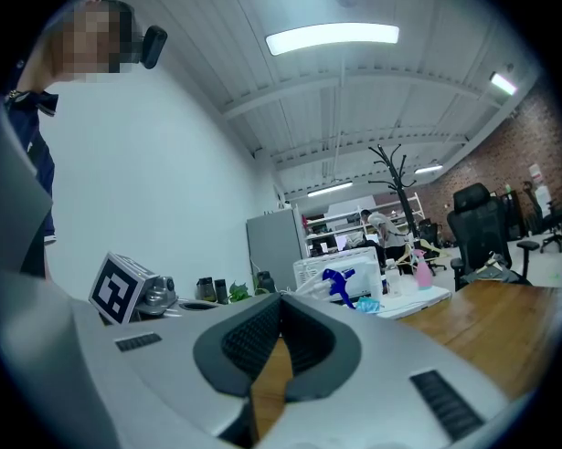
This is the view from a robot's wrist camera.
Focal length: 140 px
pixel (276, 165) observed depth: 2.6 metres
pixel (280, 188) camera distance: 2.5 metres
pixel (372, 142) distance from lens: 2.1 metres
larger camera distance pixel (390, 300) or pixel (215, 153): pixel (215, 153)
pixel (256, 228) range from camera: 1.3 metres
